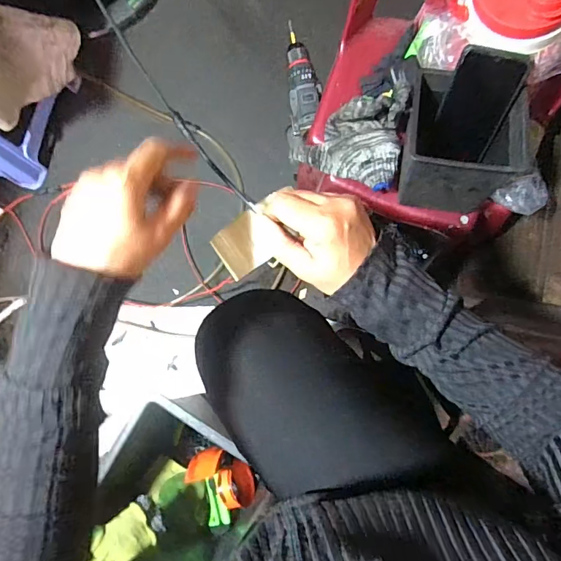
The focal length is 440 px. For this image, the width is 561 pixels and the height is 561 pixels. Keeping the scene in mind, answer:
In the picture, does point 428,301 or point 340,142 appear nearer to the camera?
point 428,301

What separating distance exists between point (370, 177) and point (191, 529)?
0.700 meters

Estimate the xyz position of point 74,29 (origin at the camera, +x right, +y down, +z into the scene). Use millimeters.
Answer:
(-422, -513, 889)

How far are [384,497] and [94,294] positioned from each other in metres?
0.236

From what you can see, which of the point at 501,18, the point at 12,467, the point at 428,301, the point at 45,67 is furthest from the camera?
the point at 45,67

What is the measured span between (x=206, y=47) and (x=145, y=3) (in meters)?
0.161

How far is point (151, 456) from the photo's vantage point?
838mm

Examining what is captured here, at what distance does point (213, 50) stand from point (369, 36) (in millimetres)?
521

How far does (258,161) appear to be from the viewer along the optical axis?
1.104m

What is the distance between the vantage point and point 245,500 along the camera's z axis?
794 mm

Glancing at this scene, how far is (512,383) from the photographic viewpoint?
0.341 m

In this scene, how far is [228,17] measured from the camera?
1020 mm

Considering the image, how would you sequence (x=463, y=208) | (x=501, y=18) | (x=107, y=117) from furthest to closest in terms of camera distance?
(x=107, y=117), (x=463, y=208), (x=501, y=18)

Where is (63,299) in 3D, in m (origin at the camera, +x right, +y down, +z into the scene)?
(-0.132, 0.012, 0.267)

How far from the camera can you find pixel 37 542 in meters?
0.278

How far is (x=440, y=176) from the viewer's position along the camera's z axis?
0.517 metres

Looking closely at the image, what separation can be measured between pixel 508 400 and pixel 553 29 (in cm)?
39.1

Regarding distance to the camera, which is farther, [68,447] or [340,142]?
[340,142]

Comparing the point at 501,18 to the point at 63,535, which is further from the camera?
the point at 501,18

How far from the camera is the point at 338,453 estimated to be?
440mm

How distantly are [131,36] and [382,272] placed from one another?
96.1 centimetres

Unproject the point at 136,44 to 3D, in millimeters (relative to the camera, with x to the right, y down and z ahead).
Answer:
(-333, -549, 1011)

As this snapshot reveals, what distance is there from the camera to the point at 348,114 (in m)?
0.591
